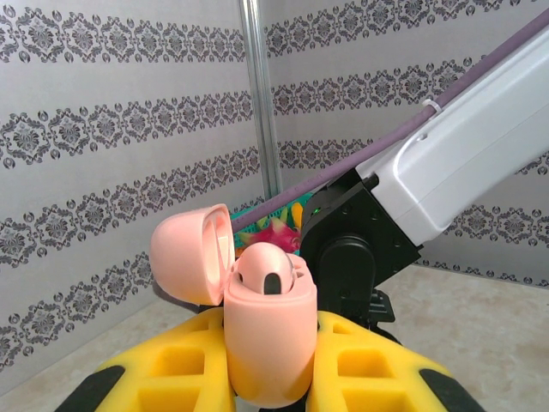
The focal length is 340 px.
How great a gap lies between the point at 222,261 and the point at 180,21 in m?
0.70

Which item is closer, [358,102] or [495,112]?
[495,112]

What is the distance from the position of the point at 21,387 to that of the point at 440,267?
0.77m

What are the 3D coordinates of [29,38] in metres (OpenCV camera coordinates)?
(-0.332, -0.237, 0.463)

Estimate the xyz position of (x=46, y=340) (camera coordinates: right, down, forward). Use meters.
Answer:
(-0.339, 0.201, 0.509)

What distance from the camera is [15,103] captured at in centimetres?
45.6

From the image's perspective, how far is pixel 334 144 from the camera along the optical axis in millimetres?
778

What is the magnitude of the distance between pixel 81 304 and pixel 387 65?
69.9 centimetres

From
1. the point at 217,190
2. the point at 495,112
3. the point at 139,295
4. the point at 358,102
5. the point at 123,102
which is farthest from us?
the point at 217,190

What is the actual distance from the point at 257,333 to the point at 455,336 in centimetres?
50.7

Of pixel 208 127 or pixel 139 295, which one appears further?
pixel 208 127

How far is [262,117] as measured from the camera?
2.769 ft

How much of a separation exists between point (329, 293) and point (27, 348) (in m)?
0.51

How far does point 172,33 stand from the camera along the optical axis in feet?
2.11

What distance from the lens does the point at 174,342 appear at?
0.241 ft

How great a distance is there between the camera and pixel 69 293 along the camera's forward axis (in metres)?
0.53

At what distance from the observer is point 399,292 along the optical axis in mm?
587

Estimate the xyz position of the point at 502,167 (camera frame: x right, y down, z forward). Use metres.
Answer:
(0.132, -0.023, 0.189)

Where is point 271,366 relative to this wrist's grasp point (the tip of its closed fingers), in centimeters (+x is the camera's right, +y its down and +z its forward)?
(0.0, -0.3, -2.6)

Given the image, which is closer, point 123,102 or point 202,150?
point 123,102

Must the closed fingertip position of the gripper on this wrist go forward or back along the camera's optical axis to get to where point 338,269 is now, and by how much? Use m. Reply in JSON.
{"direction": "forward", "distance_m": 0.105}

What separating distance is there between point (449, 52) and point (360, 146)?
237mm

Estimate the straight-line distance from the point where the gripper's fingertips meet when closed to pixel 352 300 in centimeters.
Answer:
12.6

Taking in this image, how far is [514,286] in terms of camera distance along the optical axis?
55.7 cm

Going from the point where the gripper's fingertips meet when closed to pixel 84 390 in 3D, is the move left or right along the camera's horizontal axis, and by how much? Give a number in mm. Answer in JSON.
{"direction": "left", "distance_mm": 34}

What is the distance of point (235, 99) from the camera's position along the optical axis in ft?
2.60

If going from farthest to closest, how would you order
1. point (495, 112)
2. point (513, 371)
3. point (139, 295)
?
point (139, 295), point (513, 371), point (495, 112)
